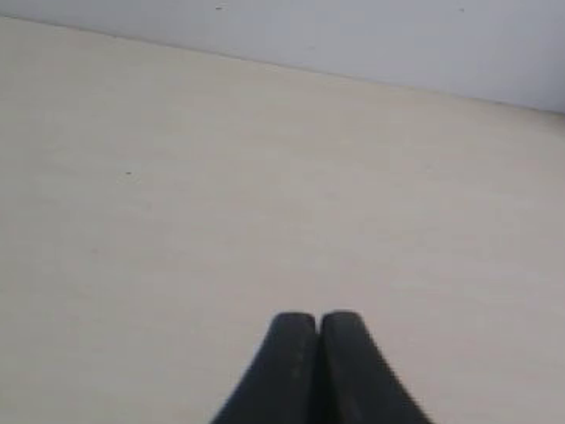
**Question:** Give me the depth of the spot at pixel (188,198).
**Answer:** 19.2 inches

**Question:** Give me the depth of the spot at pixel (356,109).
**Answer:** 24.4 inches

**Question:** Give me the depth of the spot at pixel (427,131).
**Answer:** 23.8 inches

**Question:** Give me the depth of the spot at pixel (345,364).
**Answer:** 3.8 inches

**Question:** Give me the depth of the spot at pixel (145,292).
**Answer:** 16.2 inches

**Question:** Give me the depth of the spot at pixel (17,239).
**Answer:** 17.2 inches

